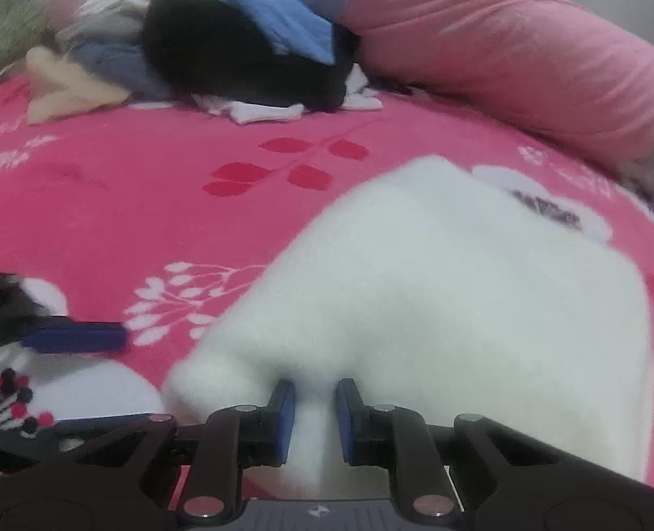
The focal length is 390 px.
In the real scene, the surface at (351, 159) and the surface at (166, 271) are separated by 246mm, point to point.
From the camera's viewpoint, the farther of the surface at (299, 158) and the surface at (128, 178) is the surface at (299, 158).
The estimated depth of the surface at (351, 159) from the camera is 414mm.
